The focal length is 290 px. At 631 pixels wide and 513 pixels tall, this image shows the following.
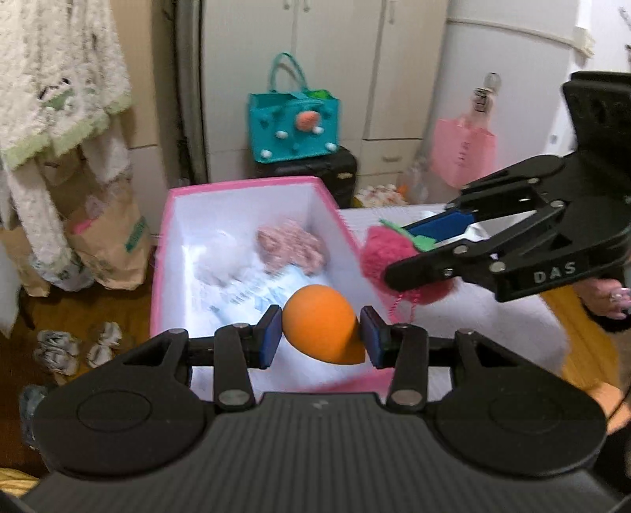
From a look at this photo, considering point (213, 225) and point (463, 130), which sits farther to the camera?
point (463, 130)

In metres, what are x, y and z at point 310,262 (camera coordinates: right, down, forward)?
(-0.011, 0.025, 0.404)

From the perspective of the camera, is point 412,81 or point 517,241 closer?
point 517,241

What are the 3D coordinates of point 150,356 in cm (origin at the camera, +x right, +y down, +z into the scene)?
(-5.3, 3.6, 7.8)

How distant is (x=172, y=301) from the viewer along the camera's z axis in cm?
27.7

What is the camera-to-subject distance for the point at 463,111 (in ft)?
3.523

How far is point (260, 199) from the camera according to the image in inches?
15.97

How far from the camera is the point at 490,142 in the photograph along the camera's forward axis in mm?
910

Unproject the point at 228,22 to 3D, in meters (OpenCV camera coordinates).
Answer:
(-0.295, -0.724, 0.732)

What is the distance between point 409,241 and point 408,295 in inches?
1.27

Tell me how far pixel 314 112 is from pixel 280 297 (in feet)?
2.278

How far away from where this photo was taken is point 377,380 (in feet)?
0.688

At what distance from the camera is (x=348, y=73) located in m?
1.018

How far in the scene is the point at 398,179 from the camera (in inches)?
58.25

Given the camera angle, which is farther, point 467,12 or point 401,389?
point 467,12

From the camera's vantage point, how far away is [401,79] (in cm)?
110.7

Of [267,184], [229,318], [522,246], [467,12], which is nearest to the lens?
[522,246]

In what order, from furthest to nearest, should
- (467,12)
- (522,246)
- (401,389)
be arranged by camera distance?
(467,12) → (522,246) → (401,389)

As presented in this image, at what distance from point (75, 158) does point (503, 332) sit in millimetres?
1412

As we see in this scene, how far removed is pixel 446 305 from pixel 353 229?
0.670ft

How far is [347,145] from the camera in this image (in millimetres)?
1245

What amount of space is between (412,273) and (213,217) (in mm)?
321

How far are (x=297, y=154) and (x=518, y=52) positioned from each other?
3.045 feet
